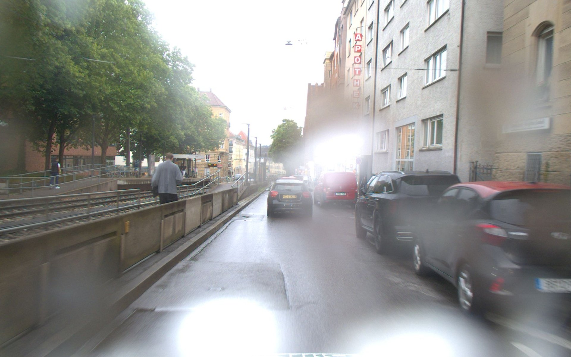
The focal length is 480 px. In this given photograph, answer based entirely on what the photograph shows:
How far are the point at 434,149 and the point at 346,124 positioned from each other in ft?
90.6

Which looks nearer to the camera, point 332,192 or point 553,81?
point 553,81

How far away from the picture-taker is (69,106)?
116 ft

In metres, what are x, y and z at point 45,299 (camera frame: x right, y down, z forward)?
(-2.14, 1.03, 4.20)

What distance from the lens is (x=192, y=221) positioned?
1135 cm

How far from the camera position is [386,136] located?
31.9 metres

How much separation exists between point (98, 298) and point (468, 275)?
4154 millimetres

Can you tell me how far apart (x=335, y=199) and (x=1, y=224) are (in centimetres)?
1491

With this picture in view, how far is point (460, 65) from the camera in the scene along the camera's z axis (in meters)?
18.3

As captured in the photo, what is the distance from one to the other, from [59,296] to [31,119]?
114 ft

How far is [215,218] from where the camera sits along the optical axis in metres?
15.2

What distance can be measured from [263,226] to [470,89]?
9152 mm

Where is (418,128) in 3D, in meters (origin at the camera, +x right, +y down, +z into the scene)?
(6.31, -2.23, 23.66)

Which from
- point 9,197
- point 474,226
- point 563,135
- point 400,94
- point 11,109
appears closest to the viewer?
point 474,226

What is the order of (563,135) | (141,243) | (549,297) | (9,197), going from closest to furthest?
(549,297), (141,243), (563,135), (9,197)

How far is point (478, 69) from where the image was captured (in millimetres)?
17138

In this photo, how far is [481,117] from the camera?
17.8 metres

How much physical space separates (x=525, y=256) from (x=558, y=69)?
28.0 ft

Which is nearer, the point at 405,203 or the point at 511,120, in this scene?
the point at 405,203

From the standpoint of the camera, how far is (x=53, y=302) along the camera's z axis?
441 centimetres

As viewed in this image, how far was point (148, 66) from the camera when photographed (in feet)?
135

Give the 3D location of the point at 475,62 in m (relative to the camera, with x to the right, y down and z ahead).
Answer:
(6.82, -3.97, 17.72)

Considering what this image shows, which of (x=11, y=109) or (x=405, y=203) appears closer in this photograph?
(x=405, y=203)
